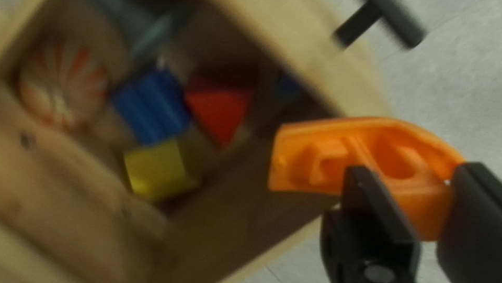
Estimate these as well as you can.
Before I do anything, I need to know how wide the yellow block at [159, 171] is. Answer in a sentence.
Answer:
The width across the yellow block at [159, 171] works out to 0.040 m.
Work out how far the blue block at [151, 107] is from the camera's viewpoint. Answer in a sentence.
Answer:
From the viewpoint of this photo, the blue block at [151, 107] is 0.341 m away.
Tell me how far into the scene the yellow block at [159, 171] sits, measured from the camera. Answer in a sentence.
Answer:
The depth of the yellow block at [159, 171] is 0.368 m.
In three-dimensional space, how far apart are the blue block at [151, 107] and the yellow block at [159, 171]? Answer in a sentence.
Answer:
As the crow flies, the blue block at [151, 107] to the yellow block at [159, 171] is 0.047 m.
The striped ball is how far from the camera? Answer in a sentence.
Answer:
In camera coordinates, the striped ball has a depth of 0.344 m.
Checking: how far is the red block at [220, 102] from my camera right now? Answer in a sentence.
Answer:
From where the picture was taken, the red block at [220, 102] is about 0.324 m away.
